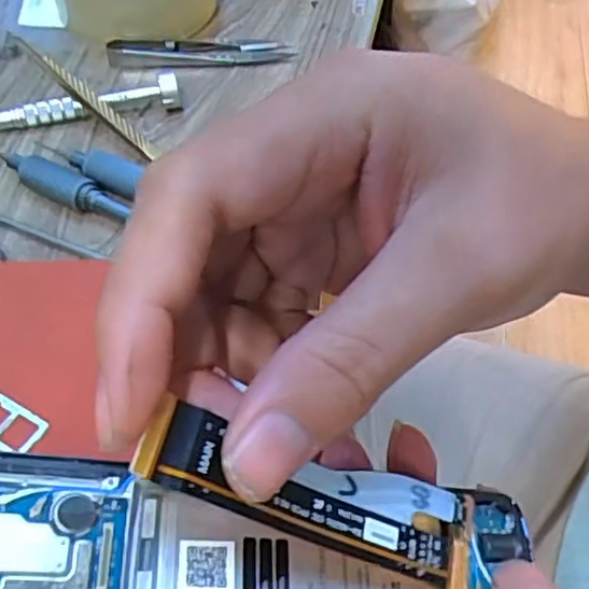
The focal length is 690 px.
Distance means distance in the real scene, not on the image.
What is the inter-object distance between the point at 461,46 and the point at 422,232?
155.7cm

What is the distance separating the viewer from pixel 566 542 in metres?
0.342

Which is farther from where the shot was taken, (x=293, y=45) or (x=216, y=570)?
(x=293, y=45)

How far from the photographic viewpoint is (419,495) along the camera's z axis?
0.554 feet

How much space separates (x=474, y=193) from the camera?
0.495 ft

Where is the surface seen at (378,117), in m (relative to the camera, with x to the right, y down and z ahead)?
(0.018, -0.038, 0.149)

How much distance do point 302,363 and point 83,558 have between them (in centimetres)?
6.3

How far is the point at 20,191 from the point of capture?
34.0 cm

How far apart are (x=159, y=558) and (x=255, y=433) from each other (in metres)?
0.039

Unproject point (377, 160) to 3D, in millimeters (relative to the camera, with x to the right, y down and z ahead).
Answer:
(18, -29, 152)

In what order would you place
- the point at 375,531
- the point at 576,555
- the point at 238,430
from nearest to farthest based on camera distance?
the point at 238,430
the point at 375,531
the point at 576,555

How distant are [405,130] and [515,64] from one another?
160.0 centimetres

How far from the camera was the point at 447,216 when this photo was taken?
0.491 ft

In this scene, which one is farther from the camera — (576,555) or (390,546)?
(576,555)

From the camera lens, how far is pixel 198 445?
14.3 centimetres

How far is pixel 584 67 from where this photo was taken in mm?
1661

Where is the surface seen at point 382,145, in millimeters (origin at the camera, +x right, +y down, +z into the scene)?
(19, -32, 151)

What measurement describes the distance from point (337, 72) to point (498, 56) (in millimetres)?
1585

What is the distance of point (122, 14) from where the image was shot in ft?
1.342

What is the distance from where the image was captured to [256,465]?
0.454 ft

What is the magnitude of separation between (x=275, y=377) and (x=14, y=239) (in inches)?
8.64

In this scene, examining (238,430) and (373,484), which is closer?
(238,430)

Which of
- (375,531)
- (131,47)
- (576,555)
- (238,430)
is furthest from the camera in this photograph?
(131,47)
